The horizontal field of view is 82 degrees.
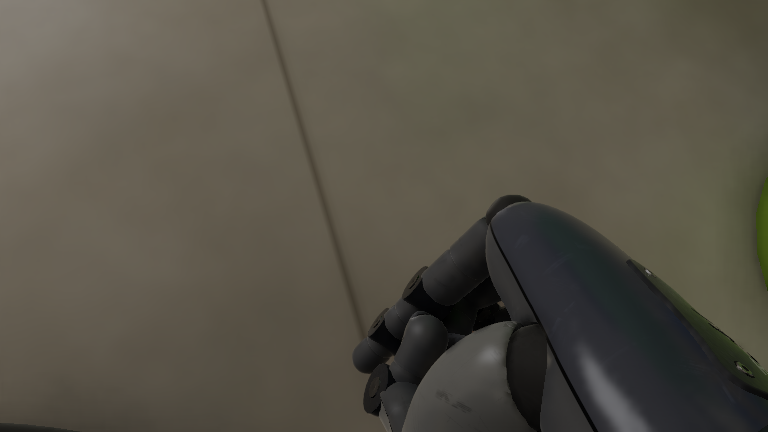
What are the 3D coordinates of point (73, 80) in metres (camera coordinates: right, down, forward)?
(-0.227, -0.099, 0.325)

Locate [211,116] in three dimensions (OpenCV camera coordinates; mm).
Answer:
(-127, -73, 327)

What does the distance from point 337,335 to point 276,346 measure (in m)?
0.039

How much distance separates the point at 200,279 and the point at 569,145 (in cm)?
28.9

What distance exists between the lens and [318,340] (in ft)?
0.930

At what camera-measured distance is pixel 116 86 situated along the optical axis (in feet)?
1.072

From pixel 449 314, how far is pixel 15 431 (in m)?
0.170

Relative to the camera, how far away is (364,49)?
14.18 inches

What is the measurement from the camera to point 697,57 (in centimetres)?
39.4

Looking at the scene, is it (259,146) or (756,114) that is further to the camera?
(756,114)

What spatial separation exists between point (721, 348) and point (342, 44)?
33.8 cm

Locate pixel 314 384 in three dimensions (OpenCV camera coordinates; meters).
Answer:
(-0.043, 0.104, 0.275)

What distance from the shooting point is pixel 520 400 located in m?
0.090

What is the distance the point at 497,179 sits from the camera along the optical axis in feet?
1.096

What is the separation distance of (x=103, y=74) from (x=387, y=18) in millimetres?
224

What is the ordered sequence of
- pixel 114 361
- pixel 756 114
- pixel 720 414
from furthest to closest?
pixel 756 114 → pixel 114 361 → pixel 720 414

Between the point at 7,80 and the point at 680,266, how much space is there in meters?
0.507

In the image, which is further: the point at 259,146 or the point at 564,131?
the point at 564,131

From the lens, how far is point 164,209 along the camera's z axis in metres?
0.301

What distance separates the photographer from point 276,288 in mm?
291

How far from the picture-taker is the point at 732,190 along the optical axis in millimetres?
352

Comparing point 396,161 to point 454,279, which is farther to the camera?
point 396,161

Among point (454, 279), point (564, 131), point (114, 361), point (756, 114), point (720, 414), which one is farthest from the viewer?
point (756, 114)
